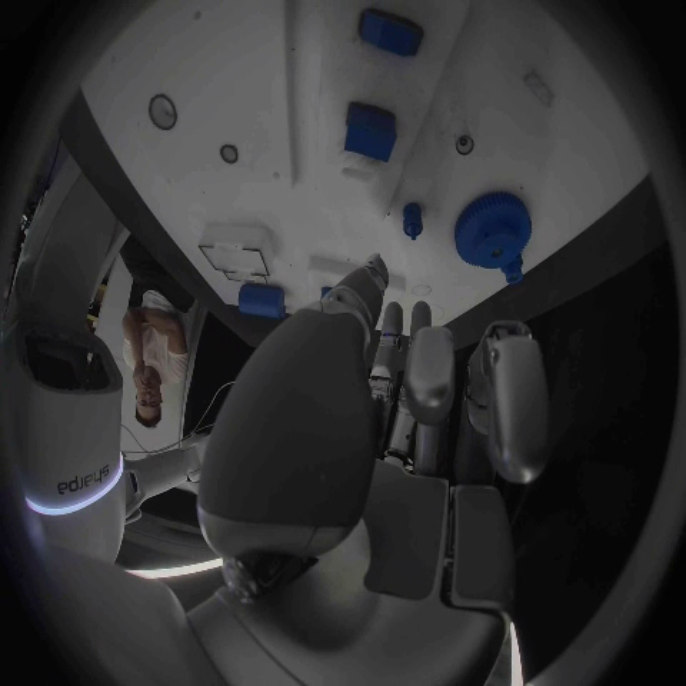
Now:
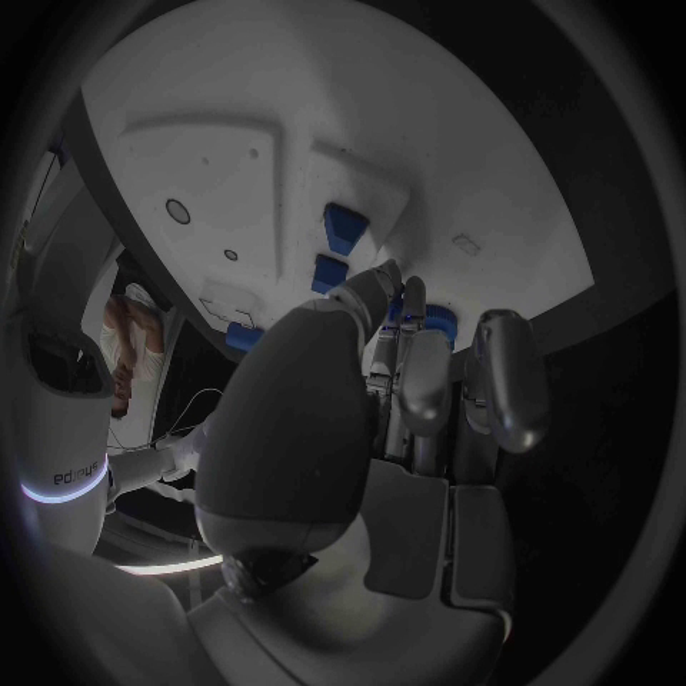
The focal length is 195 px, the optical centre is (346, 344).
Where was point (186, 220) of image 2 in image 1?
[172, 121]
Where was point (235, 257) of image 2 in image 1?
[234, 157]
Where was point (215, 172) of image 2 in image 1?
[208, 24]
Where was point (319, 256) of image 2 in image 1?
[353, 107]
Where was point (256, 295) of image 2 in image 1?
[268, 226]
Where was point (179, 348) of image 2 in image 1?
[201, 345]
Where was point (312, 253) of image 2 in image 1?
[342, 107]
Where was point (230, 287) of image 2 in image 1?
[236, 224]
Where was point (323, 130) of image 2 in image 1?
out of view
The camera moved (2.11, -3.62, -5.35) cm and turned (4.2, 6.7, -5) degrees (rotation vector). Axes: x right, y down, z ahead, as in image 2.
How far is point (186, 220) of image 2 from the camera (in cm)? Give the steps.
Same point in image 1: (172, 121)
Lens distortion: too large to triangulate
Estimated depth ≈ 10.9 cm
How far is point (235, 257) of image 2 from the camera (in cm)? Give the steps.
Same point in image 1: (234, 157)
Lens distortion: too large to triangulate
Estimated depth ≈ 14.3 cm
